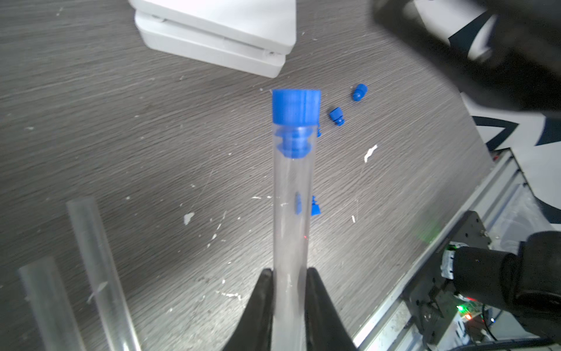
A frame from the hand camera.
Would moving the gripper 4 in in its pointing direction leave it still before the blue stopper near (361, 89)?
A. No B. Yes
B.
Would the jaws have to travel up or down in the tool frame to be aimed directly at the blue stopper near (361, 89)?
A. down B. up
B.
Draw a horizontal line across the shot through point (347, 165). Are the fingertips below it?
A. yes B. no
A.
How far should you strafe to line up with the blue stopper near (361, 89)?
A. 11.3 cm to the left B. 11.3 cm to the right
B.
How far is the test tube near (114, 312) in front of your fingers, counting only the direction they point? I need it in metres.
0.025 m.
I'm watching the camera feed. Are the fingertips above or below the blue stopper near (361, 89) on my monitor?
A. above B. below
B.
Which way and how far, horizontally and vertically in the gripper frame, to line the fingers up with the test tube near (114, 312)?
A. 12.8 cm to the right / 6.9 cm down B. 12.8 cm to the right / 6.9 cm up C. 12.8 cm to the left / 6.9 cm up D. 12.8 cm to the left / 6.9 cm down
D.
